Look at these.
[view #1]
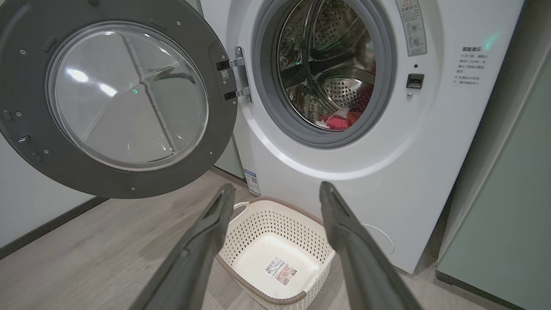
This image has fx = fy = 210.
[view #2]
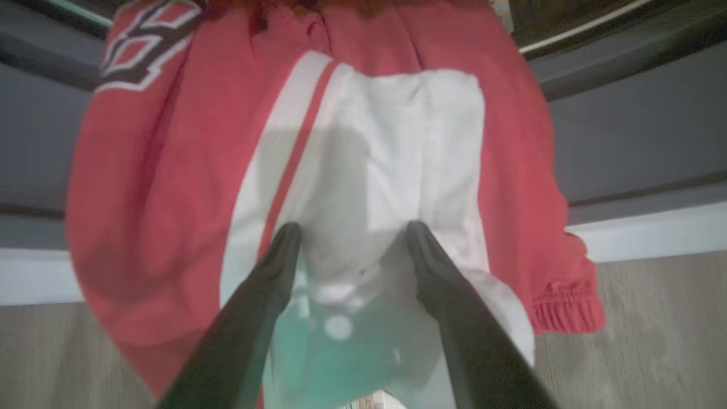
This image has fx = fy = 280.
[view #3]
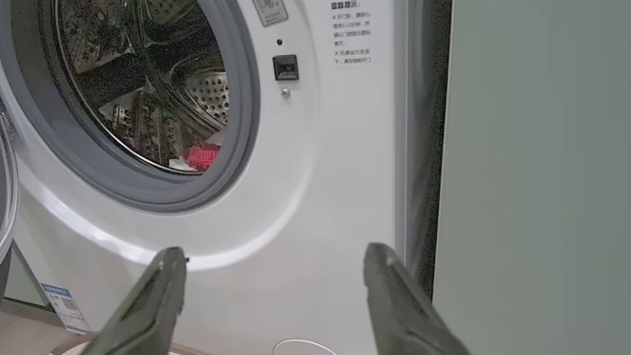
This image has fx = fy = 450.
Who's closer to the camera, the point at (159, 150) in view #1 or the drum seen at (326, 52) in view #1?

Closer: the point at (159, 150) in view #1

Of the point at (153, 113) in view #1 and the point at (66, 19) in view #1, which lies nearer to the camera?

The point at (66, 19) in view #1, it seems.

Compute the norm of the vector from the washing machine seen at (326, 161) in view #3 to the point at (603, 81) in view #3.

roughly 21.6 cm

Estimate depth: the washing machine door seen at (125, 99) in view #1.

Close to 41.9 cm.

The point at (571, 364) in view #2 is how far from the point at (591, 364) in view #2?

I'd say 4.2 cm.

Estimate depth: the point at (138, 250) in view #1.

Roughly 72.1 cm from the viewpoint.

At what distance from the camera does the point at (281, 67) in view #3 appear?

I'd say 39.3 cm.

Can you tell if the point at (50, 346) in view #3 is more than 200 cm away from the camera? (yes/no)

no

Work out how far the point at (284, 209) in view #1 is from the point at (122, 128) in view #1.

Roughly 44.6 cm in a straight line.

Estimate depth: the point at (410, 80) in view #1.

32.4 cm, roughly.

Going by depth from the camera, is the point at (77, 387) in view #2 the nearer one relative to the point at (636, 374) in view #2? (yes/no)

yes

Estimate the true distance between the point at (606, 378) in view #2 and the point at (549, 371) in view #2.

Roughly 12.0 cm.

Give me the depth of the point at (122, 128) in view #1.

Close to 43.5 cm.

